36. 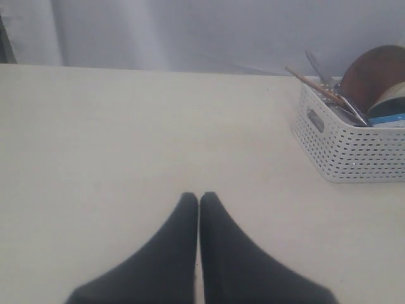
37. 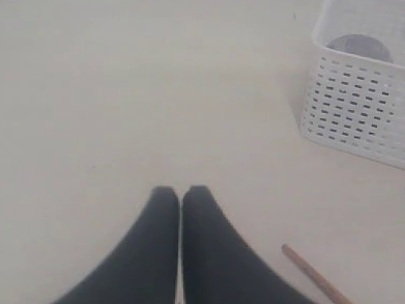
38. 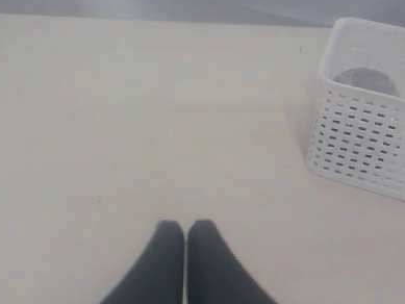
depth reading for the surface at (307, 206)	36.2 cm
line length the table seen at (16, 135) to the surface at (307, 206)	22.4 cm
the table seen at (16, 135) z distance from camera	39.0 cm
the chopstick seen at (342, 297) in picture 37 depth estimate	29.2 cm
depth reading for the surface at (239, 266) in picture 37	8.1 cm
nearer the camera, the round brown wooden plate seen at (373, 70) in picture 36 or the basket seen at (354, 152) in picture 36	The basket
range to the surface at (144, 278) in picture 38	8.7 cm
